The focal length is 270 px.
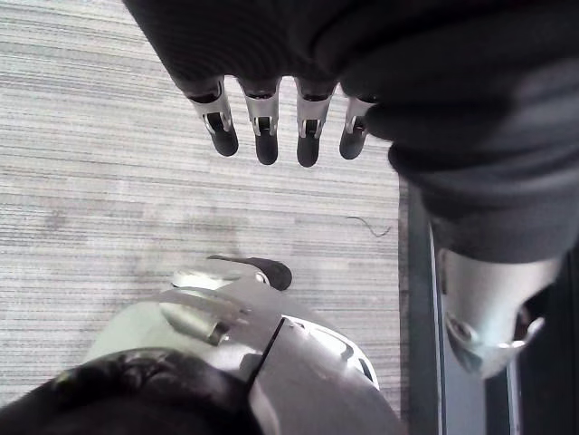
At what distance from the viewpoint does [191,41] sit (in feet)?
0.240

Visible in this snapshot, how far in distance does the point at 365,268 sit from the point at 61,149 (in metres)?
0.669

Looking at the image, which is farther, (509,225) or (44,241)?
(44,241)

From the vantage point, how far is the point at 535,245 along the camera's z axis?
0.208ft

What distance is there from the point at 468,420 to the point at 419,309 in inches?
7.77

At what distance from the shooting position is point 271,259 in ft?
1.975

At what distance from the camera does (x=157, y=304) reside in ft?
0.522

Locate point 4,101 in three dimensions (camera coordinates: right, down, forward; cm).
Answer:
(-56.4, -23.7, 51.8)

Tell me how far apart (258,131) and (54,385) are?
0.466 feet

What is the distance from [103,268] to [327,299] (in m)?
0.454

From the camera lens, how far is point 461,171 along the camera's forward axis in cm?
6.0

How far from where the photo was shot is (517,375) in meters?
0.517

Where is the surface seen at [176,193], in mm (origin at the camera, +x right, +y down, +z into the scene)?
(-252, -66, 574)

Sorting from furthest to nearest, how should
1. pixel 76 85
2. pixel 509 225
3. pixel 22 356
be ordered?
pixel 76 85 → pixel 22 356 → pixel 509 225

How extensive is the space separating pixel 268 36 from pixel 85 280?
2.025ft

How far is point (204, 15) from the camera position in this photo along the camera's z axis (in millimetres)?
65

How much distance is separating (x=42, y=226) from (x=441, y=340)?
30.12 inches

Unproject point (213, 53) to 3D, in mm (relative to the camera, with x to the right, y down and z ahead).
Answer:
(-24, -47, 77)

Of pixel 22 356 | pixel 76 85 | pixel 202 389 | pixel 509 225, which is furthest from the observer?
pixel 76 85

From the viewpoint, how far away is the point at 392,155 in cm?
7.6

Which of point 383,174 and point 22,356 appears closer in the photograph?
point 22,356

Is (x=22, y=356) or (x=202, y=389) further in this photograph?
(x=22, y=356)

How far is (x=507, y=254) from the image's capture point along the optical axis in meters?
0.066
